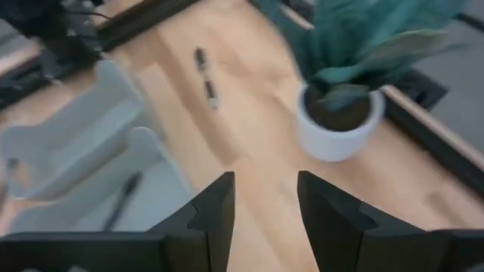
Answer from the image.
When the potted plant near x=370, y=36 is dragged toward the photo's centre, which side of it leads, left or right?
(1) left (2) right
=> (1)
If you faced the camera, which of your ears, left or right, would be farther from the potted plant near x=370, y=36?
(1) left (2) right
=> (2)
